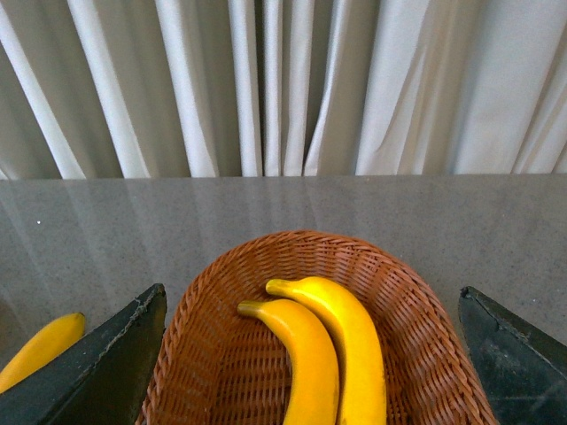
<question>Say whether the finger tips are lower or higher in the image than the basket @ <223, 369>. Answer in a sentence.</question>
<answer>In the image, the finger tips appear higher than the basket @ <223, 369>.</answer>
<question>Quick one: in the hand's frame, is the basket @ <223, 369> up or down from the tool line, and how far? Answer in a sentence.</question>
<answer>The gripper-frame vertical offset from the gripper line to the basket @ <223, 369> comes out to 8.4 in down.</answer>
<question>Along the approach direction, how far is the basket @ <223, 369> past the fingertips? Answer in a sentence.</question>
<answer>The fingertips would come level with the basket @ <223, 369> after a forward move of 5.3 in.</answer>
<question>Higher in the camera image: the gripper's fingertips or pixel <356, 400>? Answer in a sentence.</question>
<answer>In the camera image, the gripper's fingertips appear higher than pixel <356, 400>.</answer>
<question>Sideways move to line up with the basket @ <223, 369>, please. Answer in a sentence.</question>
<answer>Laterally, the basket @ <223, 369> lies away from the gripper tips by 2.5 in to the left.</answer>
